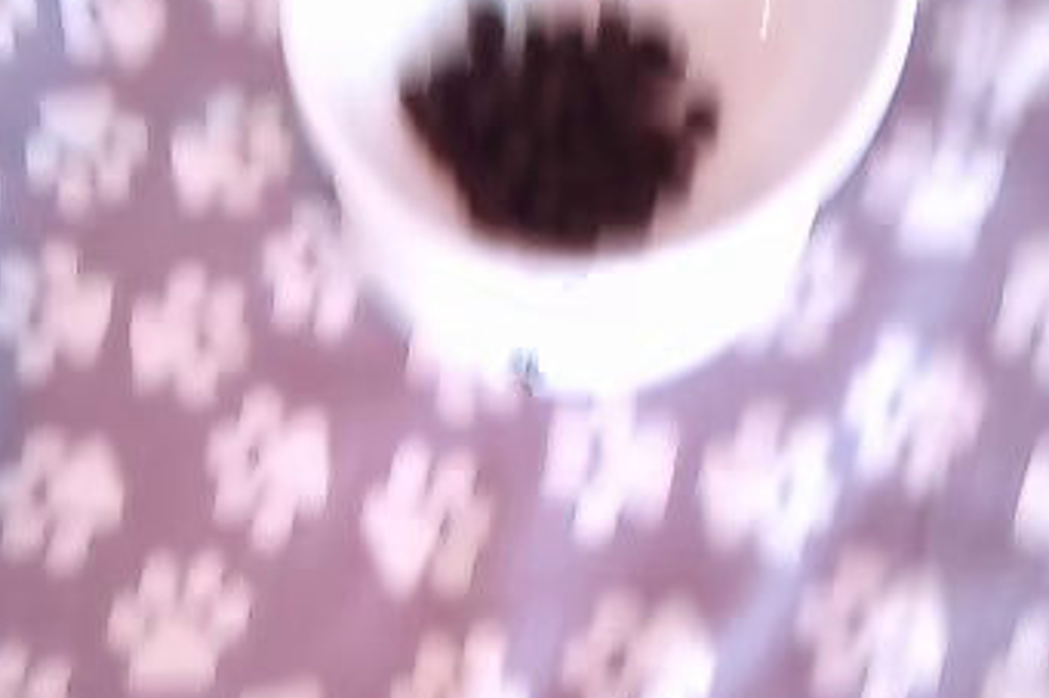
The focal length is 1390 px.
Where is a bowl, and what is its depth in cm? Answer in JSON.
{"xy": [804, 10], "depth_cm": 29.7}
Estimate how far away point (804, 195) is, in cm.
28.2
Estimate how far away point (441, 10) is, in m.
0.32
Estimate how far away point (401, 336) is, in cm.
34.5
